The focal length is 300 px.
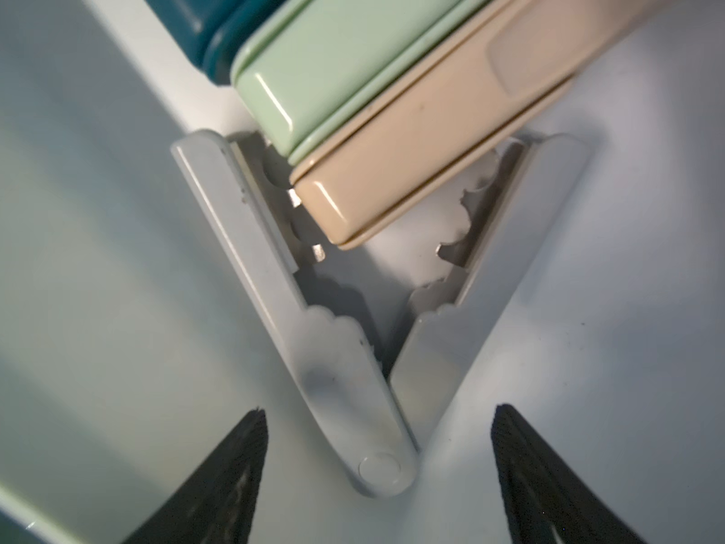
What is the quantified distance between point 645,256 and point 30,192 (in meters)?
0.205

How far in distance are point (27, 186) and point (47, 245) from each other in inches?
0.68

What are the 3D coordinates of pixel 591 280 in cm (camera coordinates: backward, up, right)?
(-11.8, -0.3, 8.9)

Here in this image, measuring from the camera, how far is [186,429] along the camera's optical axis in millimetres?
98

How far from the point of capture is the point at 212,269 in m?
0.120

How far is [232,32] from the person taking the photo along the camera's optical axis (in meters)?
0.070

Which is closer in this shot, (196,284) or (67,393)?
(67,393)

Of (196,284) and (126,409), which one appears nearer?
(126,409)

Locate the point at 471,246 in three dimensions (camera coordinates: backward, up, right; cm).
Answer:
(-11.3, 0.9, 4.1)

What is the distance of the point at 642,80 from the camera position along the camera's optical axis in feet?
0.306

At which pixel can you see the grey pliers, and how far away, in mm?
[347,376], 108 mm

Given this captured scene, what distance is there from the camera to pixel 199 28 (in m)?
0.070

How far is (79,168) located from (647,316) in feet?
0.695

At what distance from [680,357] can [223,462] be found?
0.175 metres

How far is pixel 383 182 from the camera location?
0.083 metres

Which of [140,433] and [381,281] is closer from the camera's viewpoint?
[140,433]

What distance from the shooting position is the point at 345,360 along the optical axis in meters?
0.107

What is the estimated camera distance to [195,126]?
0.345 feet
